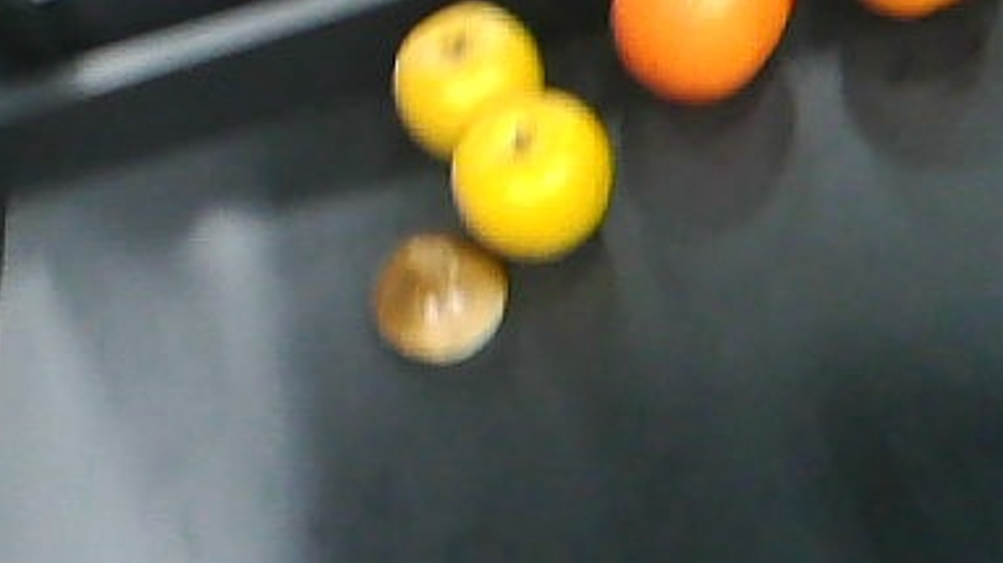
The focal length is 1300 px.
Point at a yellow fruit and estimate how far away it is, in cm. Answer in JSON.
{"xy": [535, 161], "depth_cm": 62.3}
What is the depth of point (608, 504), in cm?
57.6
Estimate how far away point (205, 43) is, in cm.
73.8
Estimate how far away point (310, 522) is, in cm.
60.7
